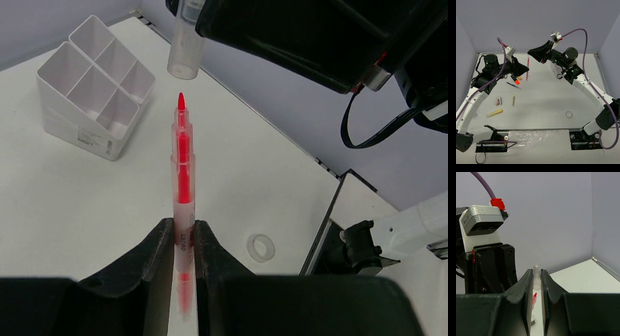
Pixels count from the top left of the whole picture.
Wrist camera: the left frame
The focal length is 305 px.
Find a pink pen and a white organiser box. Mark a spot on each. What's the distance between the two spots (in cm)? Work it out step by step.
Pink pen: pixel (181, 167), depth ≈ 11.9 cm
White organiser box: pixel (75, 124), depth ≈ 50.6 cm
Gap in the image plane ≈ 22.2 cm
Depth gap = 50.6 − 11.9 = 38.7 cm
Straight-line distance = √(gap in the image plane² + depth gap²) = √(22.2² + 38.7²) = 44.6 cm
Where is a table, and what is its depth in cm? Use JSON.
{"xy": [28, 202], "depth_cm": 47.9}
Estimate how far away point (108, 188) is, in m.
0.54
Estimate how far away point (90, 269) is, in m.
0.46
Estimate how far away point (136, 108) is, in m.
0.57
